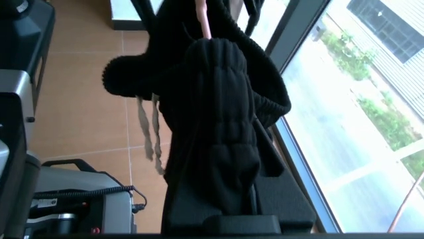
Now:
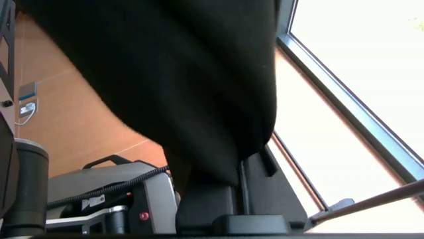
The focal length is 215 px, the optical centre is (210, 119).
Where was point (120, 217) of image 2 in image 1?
[68, 226]
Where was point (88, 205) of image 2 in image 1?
[36, 205]
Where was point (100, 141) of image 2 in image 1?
[64, 136]
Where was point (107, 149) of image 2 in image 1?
[69, 147]
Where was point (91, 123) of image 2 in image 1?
[59, 115]
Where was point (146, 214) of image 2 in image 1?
[98, 229]
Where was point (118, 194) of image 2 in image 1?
[73, 201]
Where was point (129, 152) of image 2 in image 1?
[92, 156]
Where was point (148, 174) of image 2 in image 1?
[112, 189]
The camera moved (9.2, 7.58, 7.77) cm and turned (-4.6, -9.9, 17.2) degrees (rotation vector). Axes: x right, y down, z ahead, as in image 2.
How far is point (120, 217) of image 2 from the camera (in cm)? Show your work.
Same point in image 1: (68, 226)
Lens distortion: small
Corrected for the turn = (68, 226) rotated by (4.6, 9.9, -17.2) degrees = (150, 226)
Shift in x = 150 - 120 = 30 px
Pixels from centre = 150 - 210 = -60 px
Depth = (focal length * move right - pixels from centre * move ahead) / shift = (215 * 9.2 - (-60) * 7.77) / 30 = (1978 - (-466.2)) / 30 = 2444.2 / 30 = 81.5 cm
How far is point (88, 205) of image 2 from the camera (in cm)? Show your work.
Same point in image 1: (36, 205)
Lens distortion: small
Corrected for the turn = (36, 205) rotated by (4.6, 9.9, -17.2) degrees = (120, 214)
Shift in x = 120 - 88 = 32 px
Pixels from centre = 120 - 210 = -90 px
Depth = (focal length * move right - pixels from centre * move ahead) / shift = (215 * 9.2 - (-90) * 7.77) / 32 = (1978 - (-699.3)) / 32 = 2677.3 / 32 = 83.7 cm
